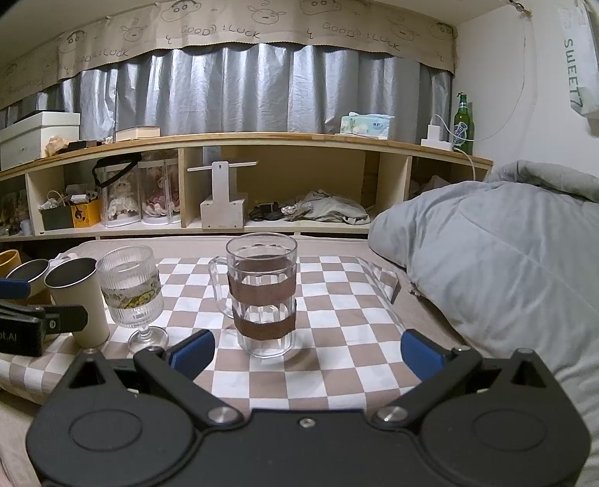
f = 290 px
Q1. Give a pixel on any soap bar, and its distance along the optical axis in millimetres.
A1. No soap bar in view

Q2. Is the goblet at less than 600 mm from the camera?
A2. Yes

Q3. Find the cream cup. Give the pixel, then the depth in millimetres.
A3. (79, 297), 259 mm

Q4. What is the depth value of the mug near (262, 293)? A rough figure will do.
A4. 281 mm

